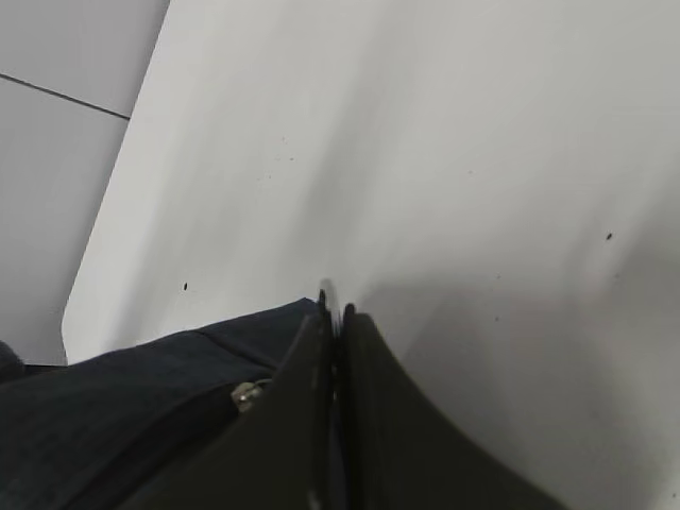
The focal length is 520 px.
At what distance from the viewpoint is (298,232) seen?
0.35m

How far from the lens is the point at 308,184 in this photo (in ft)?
1.17

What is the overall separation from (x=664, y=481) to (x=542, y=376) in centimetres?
5.0

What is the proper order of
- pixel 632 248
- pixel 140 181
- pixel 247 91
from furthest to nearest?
pixel 140 181, pixel 247 91, pixel 632 248

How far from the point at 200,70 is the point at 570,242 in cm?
47.6

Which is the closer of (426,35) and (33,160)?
(426,35)

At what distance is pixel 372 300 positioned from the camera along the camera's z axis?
11.14 inches

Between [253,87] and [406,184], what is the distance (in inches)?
9.18

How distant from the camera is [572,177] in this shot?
211 mm

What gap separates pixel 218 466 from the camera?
0.211ft

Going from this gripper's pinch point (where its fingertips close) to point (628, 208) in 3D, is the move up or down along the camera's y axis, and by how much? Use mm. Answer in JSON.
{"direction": "up", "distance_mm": 35}

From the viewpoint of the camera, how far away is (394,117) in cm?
30.4

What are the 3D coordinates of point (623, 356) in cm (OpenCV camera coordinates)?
(9.7, 4.2, 18.2)

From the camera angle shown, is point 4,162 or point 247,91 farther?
point 4,162

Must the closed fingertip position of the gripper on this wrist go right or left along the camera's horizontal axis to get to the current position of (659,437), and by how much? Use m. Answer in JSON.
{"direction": "right", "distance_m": 0.103}

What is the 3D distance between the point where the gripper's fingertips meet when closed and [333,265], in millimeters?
195

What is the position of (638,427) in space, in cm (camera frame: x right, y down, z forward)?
(9.7, 6.3, 17.3)

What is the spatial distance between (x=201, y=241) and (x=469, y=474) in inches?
17.03

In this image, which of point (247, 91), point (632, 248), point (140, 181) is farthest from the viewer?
point (140, 181)

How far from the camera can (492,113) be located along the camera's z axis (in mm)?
250

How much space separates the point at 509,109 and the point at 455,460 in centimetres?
20.7

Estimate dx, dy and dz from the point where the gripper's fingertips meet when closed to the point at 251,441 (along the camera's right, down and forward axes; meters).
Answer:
(-0.011, 0.002, -0.051)

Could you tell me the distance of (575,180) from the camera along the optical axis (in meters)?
0.21

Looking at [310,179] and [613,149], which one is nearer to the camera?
[613,149]

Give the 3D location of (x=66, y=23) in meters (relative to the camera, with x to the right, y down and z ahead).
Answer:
(-0.365, -0.280, 0.695)

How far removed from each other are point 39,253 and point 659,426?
843 mm

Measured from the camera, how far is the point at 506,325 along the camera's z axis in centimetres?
21.8
